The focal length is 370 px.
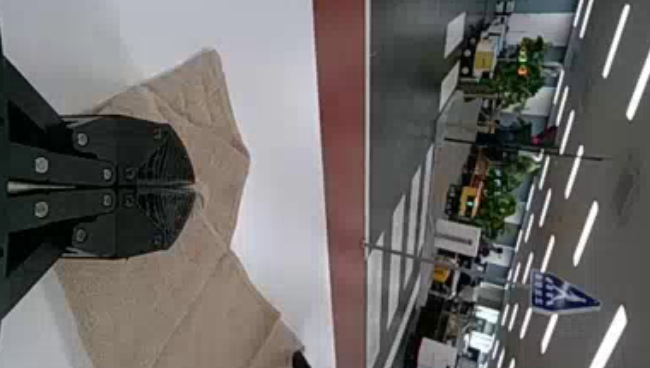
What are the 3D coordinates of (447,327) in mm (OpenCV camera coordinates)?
(3088, 3634, 9343)

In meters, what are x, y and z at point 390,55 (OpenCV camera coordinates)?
(0.636, -1.241, 3.597)

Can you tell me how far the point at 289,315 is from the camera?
0.679 meters

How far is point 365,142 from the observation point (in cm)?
333.8

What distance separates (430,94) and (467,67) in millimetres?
3337

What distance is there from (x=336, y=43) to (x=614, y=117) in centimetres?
581.9

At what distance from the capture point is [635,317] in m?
3.852

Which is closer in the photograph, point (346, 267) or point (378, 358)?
point (346, 267)

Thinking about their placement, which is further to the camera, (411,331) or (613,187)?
(411,331)

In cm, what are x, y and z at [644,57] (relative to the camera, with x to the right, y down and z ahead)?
(446.9, -177.5, 523.4)

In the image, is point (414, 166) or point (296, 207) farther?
point (414, 166)

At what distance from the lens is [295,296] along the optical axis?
2.227ft

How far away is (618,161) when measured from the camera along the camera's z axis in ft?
17.729

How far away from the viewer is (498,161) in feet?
43.505

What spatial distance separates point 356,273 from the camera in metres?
3.832

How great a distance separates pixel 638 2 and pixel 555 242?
4.854 meters

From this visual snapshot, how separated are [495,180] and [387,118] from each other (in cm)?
1069.6

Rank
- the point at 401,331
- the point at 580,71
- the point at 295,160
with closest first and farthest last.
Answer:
1. the point at 295,160
2. the point at 401,331
3. the point at 580,71

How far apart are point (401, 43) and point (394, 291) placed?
12.239 feet

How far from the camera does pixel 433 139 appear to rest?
22.151 ft

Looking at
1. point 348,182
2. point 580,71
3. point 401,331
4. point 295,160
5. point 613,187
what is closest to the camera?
point 295,160

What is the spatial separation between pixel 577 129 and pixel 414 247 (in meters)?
5.184

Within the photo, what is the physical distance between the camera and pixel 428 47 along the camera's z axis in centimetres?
505.6
